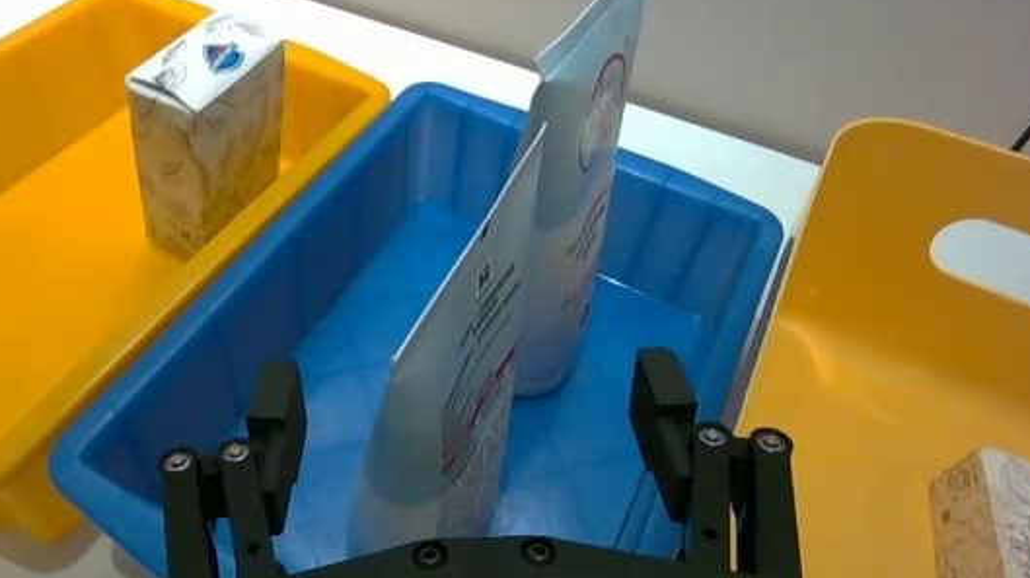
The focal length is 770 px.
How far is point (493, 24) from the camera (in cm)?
51.5
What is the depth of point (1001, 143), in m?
0.43
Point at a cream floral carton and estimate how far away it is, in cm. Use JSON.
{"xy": [205, 125], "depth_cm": 29.6}
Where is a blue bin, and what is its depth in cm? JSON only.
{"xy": [205, 361], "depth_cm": 27.3}
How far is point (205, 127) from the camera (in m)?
0.30
